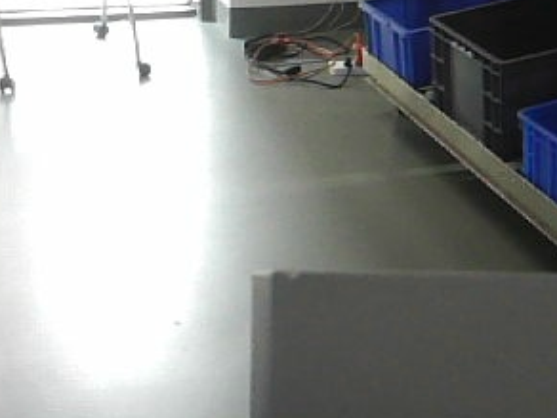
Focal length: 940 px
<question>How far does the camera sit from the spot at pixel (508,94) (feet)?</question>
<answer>about 6.9 ft</answer>
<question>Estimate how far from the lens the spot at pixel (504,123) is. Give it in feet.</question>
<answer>about 7.0 ft</answer>
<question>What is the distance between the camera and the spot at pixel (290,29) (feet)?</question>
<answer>about 12.4 ft</answer>
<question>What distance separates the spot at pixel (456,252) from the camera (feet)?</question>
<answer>about 7.4 ft</answer>
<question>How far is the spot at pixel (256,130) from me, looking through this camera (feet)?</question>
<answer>about 9.6 ft</answer>
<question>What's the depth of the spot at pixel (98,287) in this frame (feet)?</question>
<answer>about 7.0 ft</answer>
